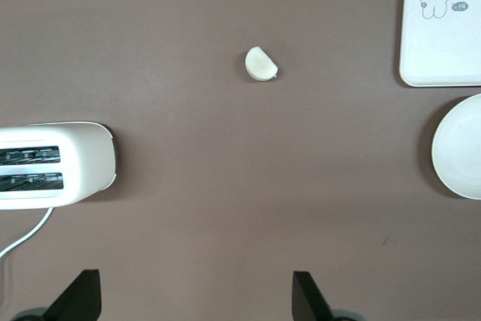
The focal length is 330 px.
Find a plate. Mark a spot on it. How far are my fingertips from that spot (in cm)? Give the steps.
Where the fingertips would meet: at (196, 290), depth ≈ 16.4 cm
Plate: at (458, 140), depth ≈ 61.3 cm
Forward = object depth - fingertip depth = 61.3 - 16.4 = 44.9 cm
Right of the fingertips ≈ 46.9 cm
Down from the fingertips ≈ -11.3 cm
Total distance = √(forward² + right² + down²) = √(44.9² + 46.9² + (-11.3)²) = 65.9 cm
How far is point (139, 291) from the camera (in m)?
0.695
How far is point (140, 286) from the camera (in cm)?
69.3
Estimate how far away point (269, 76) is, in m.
0.590
